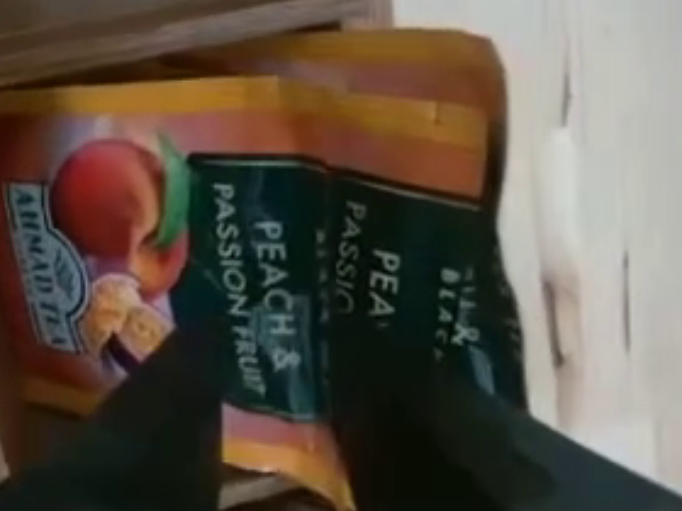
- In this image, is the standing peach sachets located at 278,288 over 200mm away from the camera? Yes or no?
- No
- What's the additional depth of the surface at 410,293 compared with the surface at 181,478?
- 43mm behind.
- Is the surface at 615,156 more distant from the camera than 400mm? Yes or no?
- No
